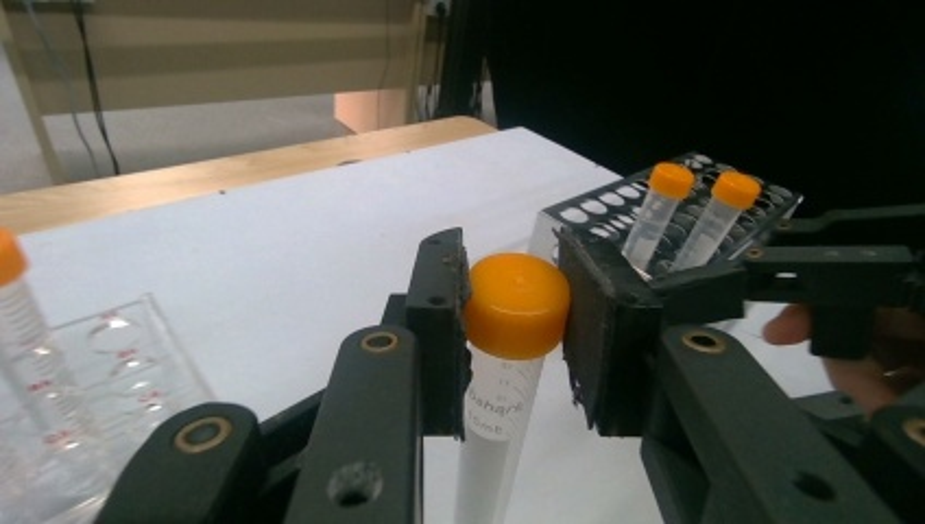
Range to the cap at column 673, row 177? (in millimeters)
It's 245 mm away.
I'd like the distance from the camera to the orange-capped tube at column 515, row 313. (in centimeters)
That's 9.3 cm.
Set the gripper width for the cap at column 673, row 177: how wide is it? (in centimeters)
2.1 cm wide.
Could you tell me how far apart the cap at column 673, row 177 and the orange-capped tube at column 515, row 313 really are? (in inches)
~7.4 in
